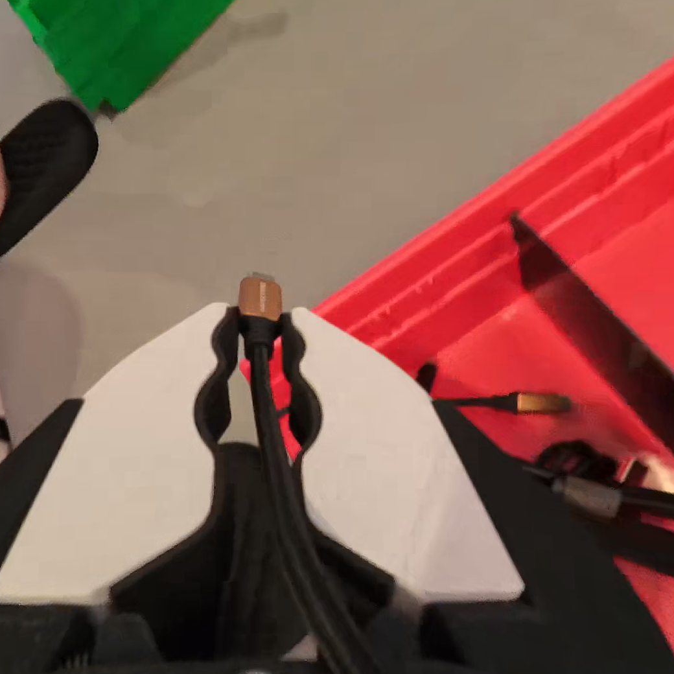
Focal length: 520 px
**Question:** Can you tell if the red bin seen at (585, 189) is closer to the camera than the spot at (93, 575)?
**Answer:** Nope

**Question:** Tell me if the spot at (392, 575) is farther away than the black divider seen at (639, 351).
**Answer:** Nope

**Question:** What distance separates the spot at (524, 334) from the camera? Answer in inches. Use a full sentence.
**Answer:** From where the picture was taken, the spot at (524, 334) is about 11.9 inches away.

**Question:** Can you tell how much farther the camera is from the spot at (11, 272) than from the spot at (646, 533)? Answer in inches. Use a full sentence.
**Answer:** Relative to the camera, the spot at (11, 272) is deeper than the spot at (646, 533) by 9.2 inches.

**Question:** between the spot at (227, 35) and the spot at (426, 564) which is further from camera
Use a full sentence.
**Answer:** In terms of distance to the camera, between the spot at (227, 35) and the spot at (426, 564) the larger belongs to the spot at (227, 35).

